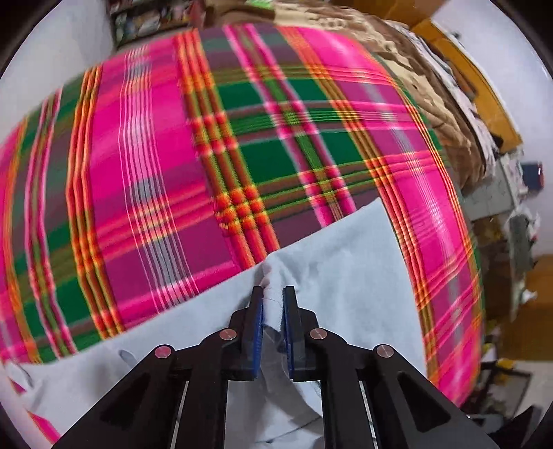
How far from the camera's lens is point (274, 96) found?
0.18 meters

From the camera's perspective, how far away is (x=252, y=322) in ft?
0.28

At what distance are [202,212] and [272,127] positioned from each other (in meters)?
0.10

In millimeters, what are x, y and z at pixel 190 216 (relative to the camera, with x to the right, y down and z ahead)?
(-62, -15, 145)

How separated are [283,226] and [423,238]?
6.54 inches

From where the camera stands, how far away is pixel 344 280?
15.2cm

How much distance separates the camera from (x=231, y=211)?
5.98 inches

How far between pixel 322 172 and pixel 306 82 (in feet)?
0.39

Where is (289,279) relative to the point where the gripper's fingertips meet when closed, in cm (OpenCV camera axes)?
(0.9, -0.7, 0.8)

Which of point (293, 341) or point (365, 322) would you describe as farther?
point (365, 322)

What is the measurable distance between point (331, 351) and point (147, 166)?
0.568 feet

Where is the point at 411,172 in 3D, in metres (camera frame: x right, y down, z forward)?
(0.162, -0.077, 0.210)

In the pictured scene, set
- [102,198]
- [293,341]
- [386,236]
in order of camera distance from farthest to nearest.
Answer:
1. [386,236]
2. [102,198]
3. [293,341]

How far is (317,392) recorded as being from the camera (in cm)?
13.5

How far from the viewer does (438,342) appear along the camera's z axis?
19.1cm

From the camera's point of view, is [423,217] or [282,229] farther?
[423,217]

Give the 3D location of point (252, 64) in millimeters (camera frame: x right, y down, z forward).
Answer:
(-27, -193, 179)

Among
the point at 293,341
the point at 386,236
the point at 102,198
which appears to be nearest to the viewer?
the point at 293,341

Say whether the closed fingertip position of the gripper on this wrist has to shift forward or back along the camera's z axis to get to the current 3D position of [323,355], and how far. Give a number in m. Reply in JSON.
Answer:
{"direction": "back", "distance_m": 0.063}

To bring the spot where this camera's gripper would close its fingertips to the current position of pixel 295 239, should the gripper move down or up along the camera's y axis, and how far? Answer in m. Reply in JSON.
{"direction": "up", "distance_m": 0.033}

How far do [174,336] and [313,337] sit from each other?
0.10 metres

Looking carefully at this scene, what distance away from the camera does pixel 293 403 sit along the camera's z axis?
0.414 ft

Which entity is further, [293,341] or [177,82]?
[177,82]

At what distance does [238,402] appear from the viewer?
0.382ft

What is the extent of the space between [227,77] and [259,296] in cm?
20.7

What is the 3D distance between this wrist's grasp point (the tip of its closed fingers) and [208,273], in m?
0.05

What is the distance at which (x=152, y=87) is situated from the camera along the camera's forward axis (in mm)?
149
